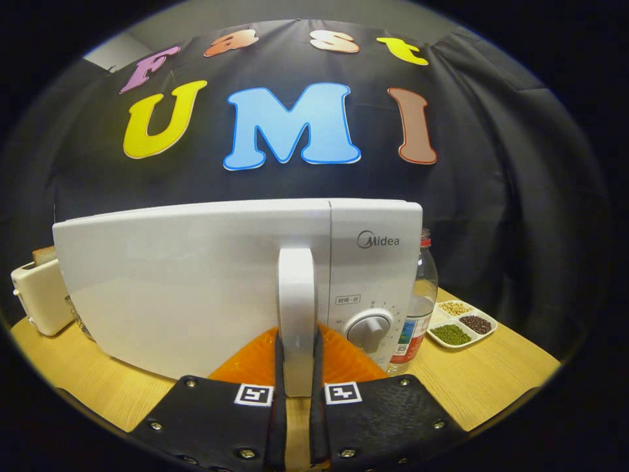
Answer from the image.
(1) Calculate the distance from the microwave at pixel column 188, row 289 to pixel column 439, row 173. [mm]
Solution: 696
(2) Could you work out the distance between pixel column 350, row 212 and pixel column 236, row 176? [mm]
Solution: 455
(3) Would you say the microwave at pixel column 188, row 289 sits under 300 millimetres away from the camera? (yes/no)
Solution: yes
